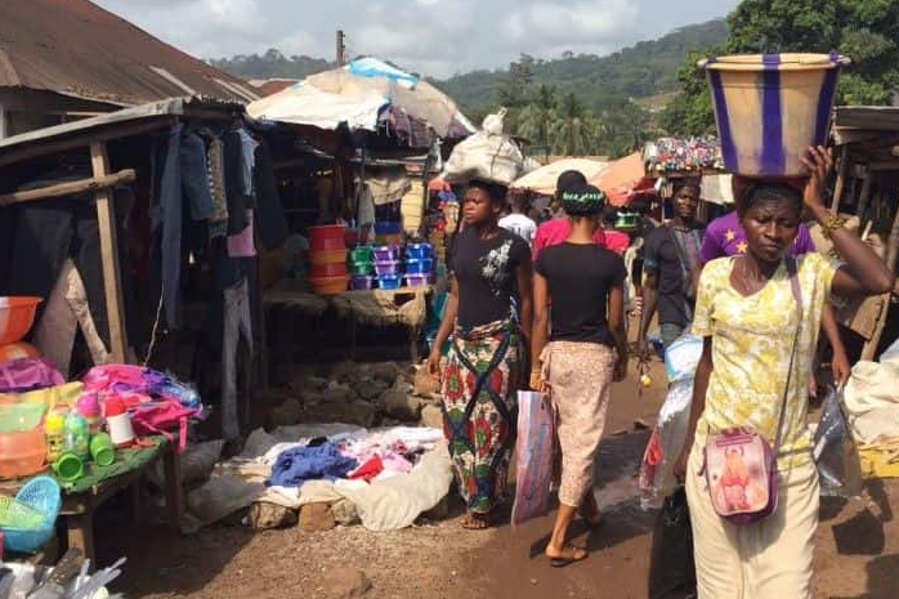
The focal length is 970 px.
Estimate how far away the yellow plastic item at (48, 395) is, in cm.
491.2
